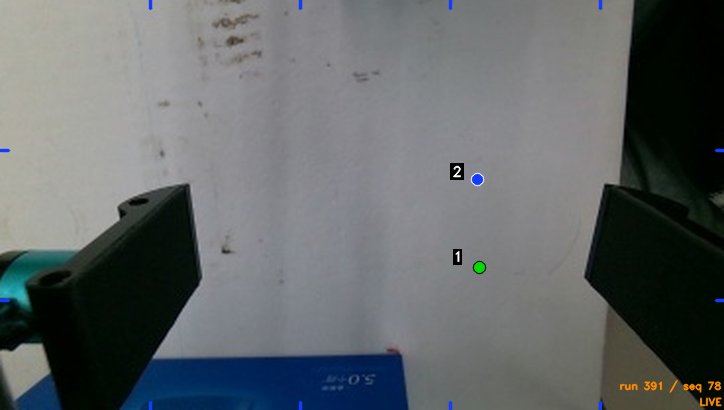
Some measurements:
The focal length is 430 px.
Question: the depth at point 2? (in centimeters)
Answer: about 27.8 centimeters

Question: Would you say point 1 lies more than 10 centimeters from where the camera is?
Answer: yes

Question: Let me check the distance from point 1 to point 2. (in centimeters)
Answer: about 6.1 centimeters

